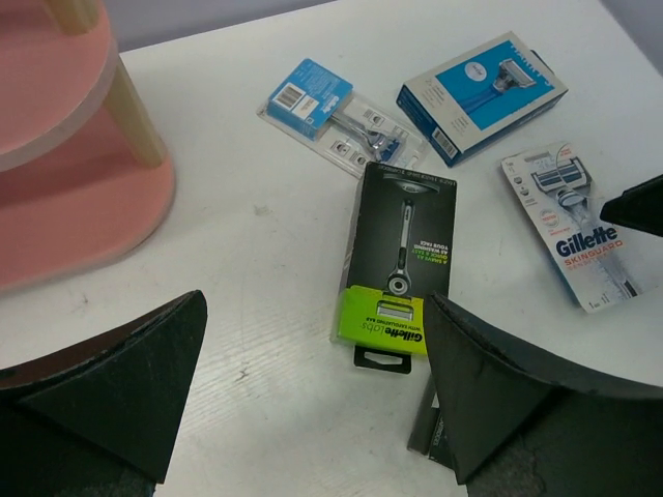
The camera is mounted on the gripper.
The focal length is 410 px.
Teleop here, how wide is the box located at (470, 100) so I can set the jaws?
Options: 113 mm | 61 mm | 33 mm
113 mm
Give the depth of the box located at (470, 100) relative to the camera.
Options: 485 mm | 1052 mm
485 mm
